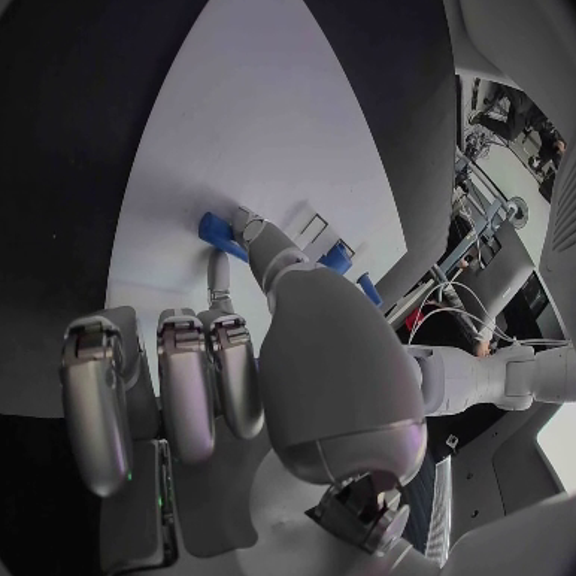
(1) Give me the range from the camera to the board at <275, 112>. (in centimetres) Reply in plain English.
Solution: From where the picture was taken, the board at <275, 112> is about 9.0 centimetres away.
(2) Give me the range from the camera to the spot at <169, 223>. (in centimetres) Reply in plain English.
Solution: From where the picture was taken, the spot at <169, 223> is about 10.1 centimetres away.
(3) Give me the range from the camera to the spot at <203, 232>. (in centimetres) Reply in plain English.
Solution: From where the picture was taken, the spot at <203, 232> is about 11.1 centimetres away.
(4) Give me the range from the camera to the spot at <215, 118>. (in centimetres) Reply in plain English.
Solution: From where the picture was taken, the spot at <215, 118> is about 7.9 centimetres away.
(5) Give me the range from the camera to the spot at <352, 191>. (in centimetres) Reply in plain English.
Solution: From where the picture was taken, the spot at <352, 191> is about 15.8 centimetres away.
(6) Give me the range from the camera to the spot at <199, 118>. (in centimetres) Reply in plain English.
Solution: From where the picture was taken, the spot at <199, 118> is about 7.5 centimetres away.
